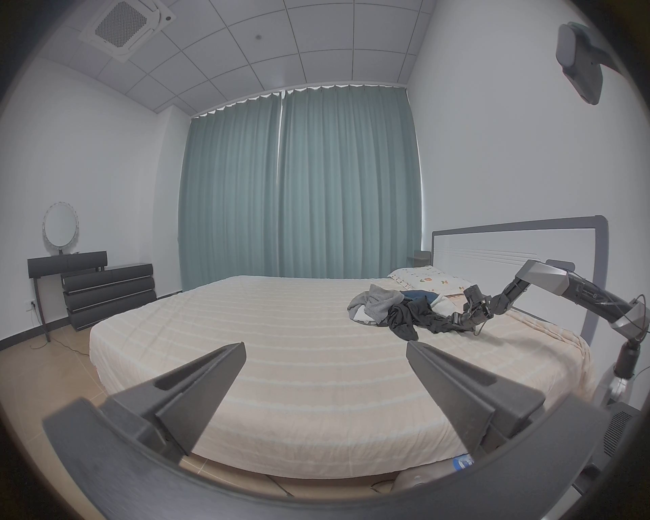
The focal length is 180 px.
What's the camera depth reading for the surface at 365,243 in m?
1.94

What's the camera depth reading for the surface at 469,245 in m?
1.00

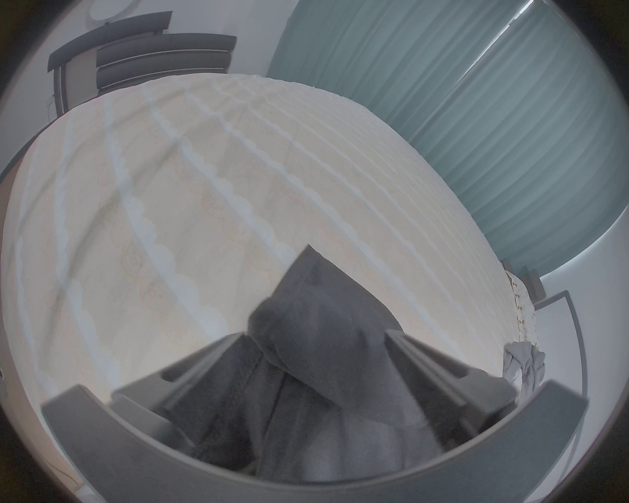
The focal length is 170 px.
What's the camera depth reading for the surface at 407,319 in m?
0.17

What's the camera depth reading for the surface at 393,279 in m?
0.19

